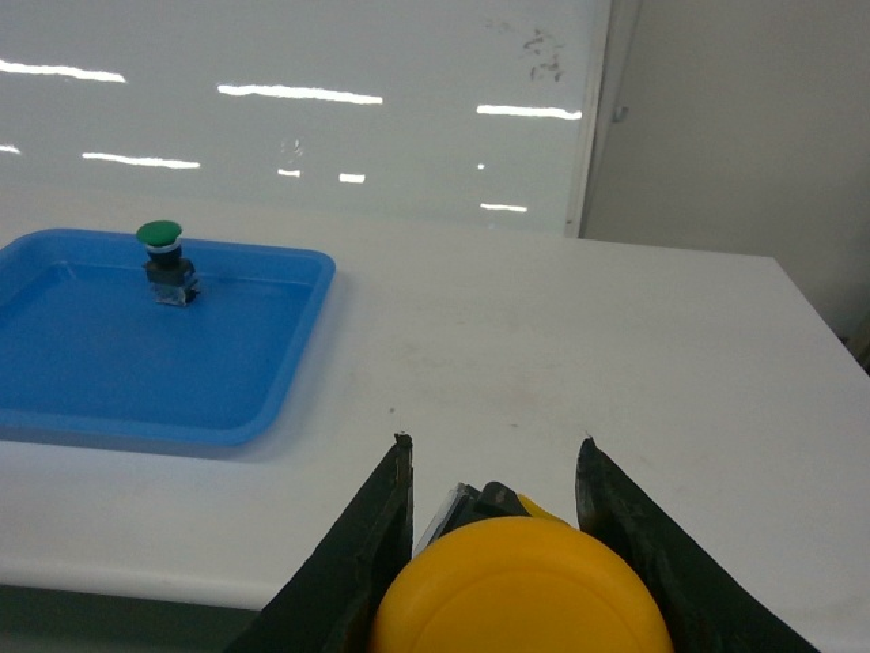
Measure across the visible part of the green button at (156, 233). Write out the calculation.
Real size: about 3.8 cm
Endpoints: (136, 233), (180, 233)
Size in pixels = 180 - 136 = 44 px
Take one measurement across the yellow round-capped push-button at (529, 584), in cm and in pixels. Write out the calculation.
Real size: about 3.2 cm
Endpoints: (392, 584), (643, 584)
Size in pixels = 643 - 392 = 251 px
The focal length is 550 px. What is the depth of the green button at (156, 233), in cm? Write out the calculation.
Distance from the camera = focal length * real size / size in pixels = 550 * 3.8 / 44 = 47.5 cm
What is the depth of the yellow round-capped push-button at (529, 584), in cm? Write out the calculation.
Distance from the camera = focal length * real size / size in pixels = 550 * 3.2 / 251 = 7.0 cm
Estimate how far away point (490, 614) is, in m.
0.06
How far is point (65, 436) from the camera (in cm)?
39.9
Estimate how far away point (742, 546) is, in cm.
38.7
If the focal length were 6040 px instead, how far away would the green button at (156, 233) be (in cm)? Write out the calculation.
Distance from the camera = focal length * real size / size in pixels = 6040 * 3.8 / 44 = 521.6 cm
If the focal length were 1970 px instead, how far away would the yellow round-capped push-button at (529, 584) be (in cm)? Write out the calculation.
Distance from the camera = focal length * real size / size in pixels = 1970 * 3.2 / 251 = 25.1 cm
